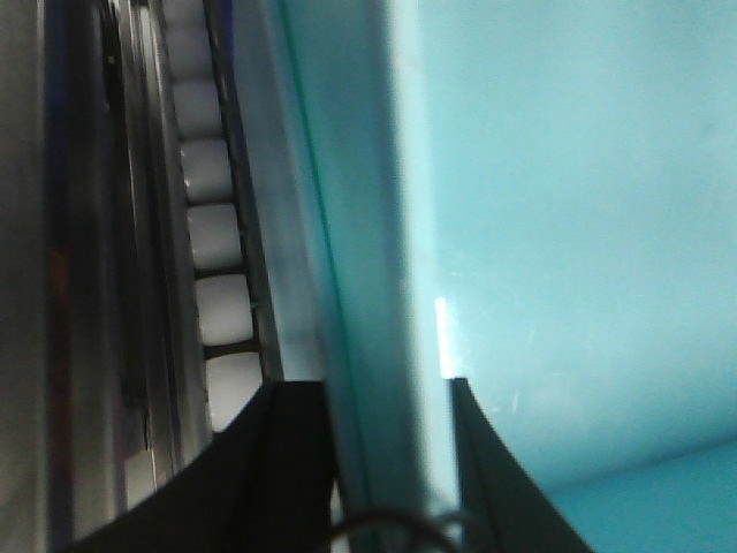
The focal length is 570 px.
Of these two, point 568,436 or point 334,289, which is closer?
point 334,289

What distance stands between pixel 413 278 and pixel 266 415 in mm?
40

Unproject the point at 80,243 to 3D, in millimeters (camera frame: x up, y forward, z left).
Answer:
(3, 231, 110)

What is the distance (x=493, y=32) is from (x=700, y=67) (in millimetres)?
87

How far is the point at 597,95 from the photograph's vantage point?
0.657ft

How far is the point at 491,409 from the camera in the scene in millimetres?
202

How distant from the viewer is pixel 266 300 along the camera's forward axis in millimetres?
240

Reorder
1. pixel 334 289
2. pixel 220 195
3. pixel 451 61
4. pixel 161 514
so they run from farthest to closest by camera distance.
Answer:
pixel 220 195, pixel 451 61, pixel 334 289, pixel 161 514

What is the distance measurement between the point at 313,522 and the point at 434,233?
126 mm

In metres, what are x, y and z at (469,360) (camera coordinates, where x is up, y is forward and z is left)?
(-0.037, 0.195, -0.039)

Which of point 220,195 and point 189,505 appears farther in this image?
point 220,195

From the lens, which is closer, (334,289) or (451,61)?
(334,289)

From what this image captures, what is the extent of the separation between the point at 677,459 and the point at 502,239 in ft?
0.39

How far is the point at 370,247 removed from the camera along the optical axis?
81 mm

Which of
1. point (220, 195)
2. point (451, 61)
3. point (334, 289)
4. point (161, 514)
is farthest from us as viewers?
point (220, 195)

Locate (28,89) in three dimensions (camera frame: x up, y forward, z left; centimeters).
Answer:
(6.4, 23.1, 13.0)

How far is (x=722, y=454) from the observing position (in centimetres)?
22.4

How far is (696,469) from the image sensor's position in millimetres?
218

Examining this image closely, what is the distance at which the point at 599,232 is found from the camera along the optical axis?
207 millimetres

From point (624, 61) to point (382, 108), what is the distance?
169 mm

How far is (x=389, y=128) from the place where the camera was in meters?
0.07

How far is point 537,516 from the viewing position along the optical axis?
70 millimetres

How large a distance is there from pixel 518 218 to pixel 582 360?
0.06 m
